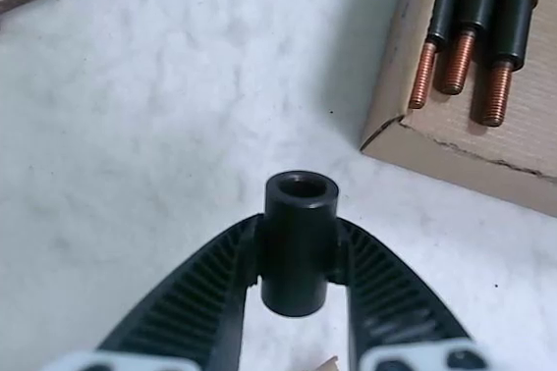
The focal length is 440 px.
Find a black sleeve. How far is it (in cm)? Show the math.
Position in the image: (301, 253)
Edges: (300, 171), (300, 317)
Span in the image = 317 − 171 = 146 px
True span ≈ 4.2 cm
Depth = focal length × true span ÷ span in the image = 440 × 4.2 ÷ 146 = 12.7 cm
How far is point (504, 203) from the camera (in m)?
0.206
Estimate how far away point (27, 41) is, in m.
0.191
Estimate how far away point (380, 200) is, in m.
0.197
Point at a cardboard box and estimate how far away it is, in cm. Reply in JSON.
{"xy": [393, 95], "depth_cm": 16.6}
